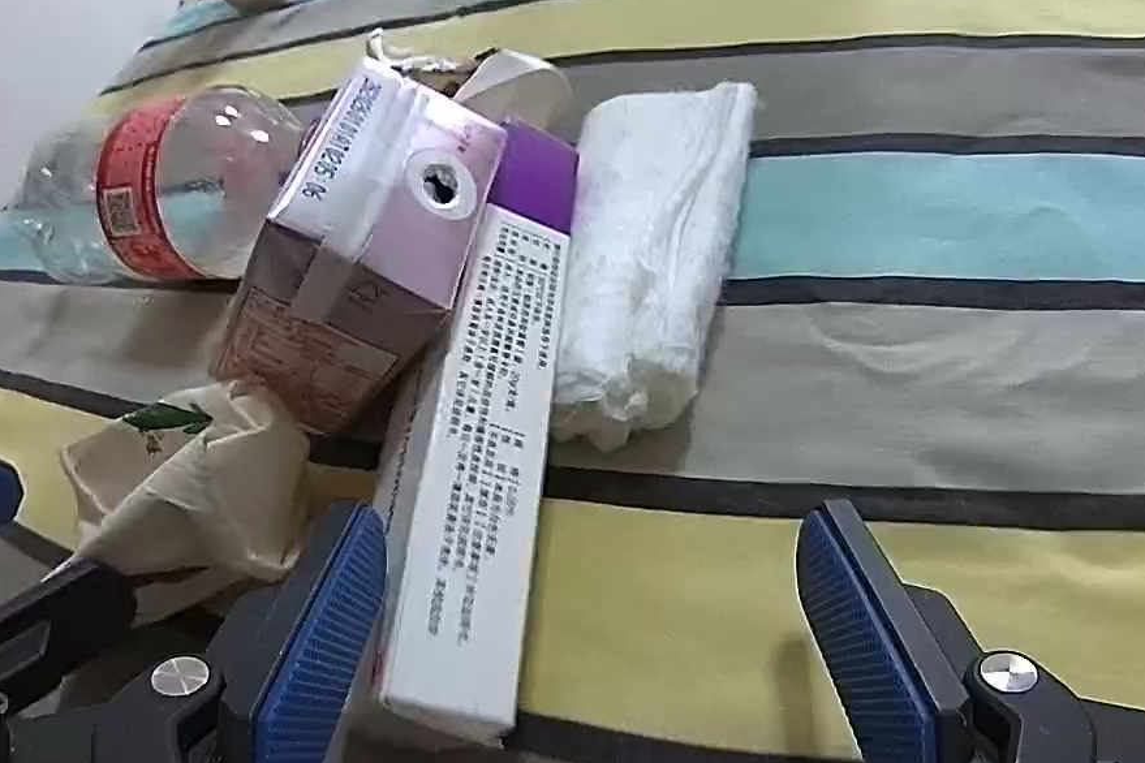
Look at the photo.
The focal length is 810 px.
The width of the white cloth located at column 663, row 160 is 3.3 cm.
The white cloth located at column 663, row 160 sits 18.4 cm from the camera.
